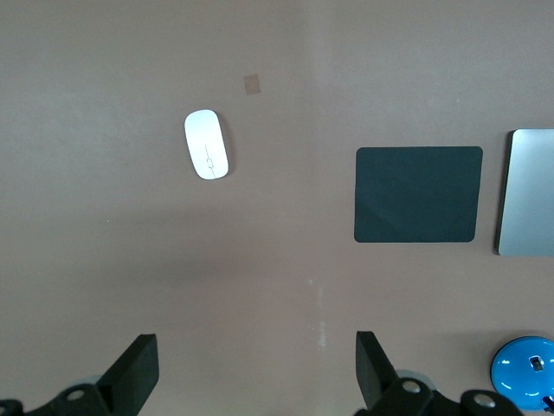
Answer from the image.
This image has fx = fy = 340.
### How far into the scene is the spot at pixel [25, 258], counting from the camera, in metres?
0.618

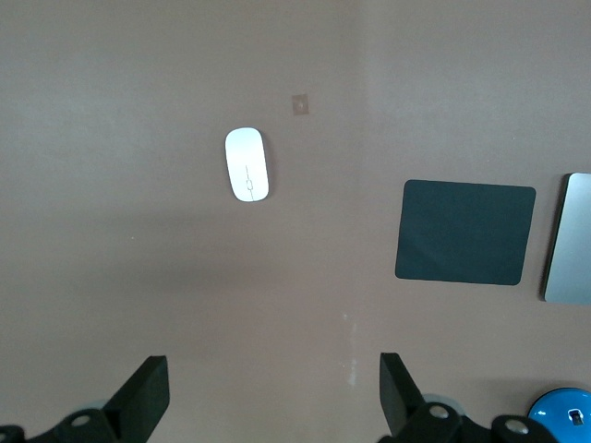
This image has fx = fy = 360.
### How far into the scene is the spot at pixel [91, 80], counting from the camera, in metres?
0.546

